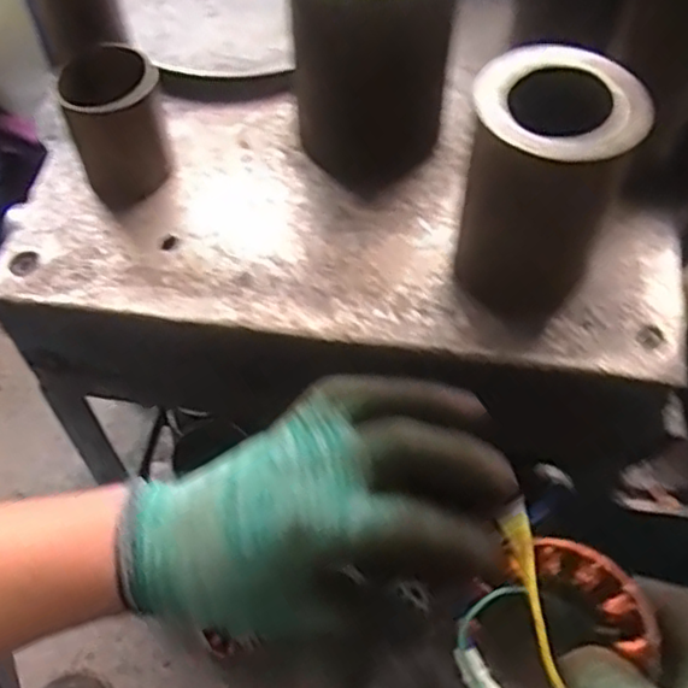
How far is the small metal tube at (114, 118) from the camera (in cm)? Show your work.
Edges: (93, 48), (149, 197)
Physical size ≈ 11.6 cm
Size in pixels = √((149 − 93)² + (197 − 48)²) = 159 px
Focal length ≈ 800 px
Depth = focal length × physical size / size in pixels = 800 × 11.6 / 159 = 58.4 cm
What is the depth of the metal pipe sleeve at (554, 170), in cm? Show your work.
Edges: (591, 51), (476, 300)
Physical size ≈ 16.7 cm
Size in pixels = √((591 − 476)² + (300 − 51)²) = 274 px
Depth = focal length × physical size / size in pixels = 800 × 16.7 / 274 = 48.8 cm
